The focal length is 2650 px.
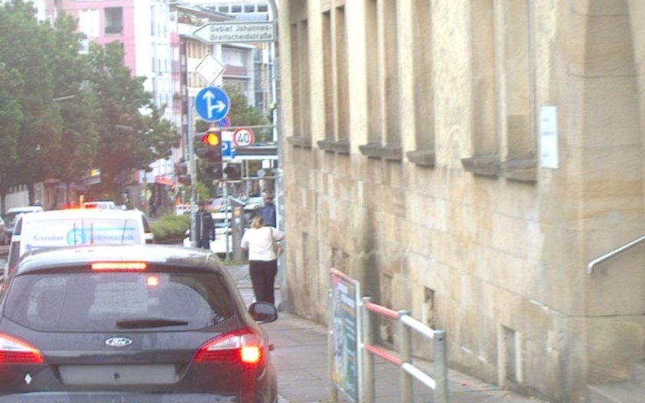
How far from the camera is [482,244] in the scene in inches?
958

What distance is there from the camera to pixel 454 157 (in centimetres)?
2683

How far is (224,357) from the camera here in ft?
46.5

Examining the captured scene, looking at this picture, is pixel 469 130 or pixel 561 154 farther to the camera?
pixel 469 130

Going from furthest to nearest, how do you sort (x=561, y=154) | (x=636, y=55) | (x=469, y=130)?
(x=469, y=130) → (x=561, y=154) → (x=636, y=55)

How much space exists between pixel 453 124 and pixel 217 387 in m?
13.1

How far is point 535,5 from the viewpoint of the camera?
21474 mm

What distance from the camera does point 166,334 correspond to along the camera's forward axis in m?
14.2

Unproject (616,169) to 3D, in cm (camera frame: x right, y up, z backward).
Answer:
(210, 22, -1894)

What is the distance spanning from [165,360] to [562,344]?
6654mm

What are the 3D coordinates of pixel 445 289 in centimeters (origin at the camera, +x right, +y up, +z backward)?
(125, -89, -2705)

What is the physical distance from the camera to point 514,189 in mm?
22352

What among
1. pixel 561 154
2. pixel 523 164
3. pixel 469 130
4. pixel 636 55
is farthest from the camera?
pixel 469 130

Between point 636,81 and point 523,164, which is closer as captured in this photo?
point 636,81

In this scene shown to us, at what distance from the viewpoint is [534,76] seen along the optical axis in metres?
21.5

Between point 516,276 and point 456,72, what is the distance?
16.3 ft

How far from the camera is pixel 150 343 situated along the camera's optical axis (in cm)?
1422

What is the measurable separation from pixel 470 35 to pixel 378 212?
856 cm

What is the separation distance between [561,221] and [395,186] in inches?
441

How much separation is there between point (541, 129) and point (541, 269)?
3.82 ft

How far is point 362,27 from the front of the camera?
3472 cm

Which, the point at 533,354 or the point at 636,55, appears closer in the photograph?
the point at 636,55

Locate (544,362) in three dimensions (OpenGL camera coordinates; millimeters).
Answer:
(1764, -1268, -21022)
